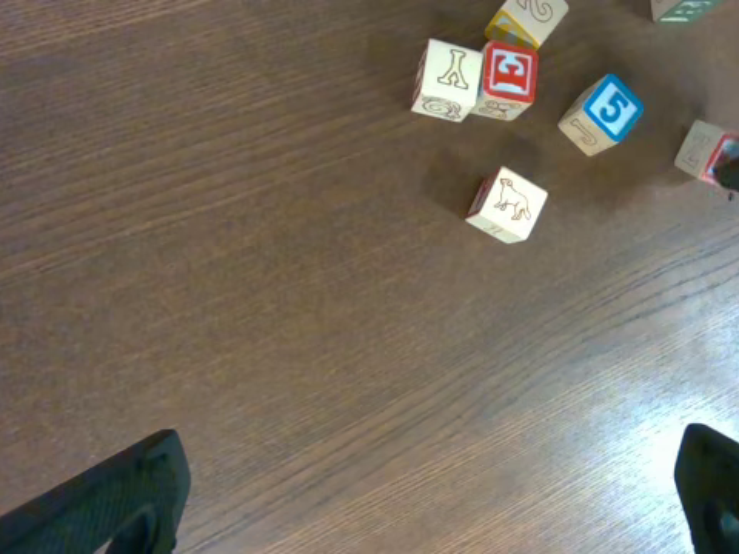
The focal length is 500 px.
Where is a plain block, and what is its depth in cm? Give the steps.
Position in the image: (447, 80)
Endpoints: (439, 117), (456, 46)
Size in the image = sqrt((456 - 439)^2 + (117 - 46)^2) = 73 px
True size: about 3.8 cm
Distance from the camera = focal length * true size / size in the image = 500 * 3.8 / 73 = 26.0 cm
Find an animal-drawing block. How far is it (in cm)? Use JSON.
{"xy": [507, 203], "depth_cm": 26.8}
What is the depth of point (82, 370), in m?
0.25
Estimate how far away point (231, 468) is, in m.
0.26
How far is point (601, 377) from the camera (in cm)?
31.2
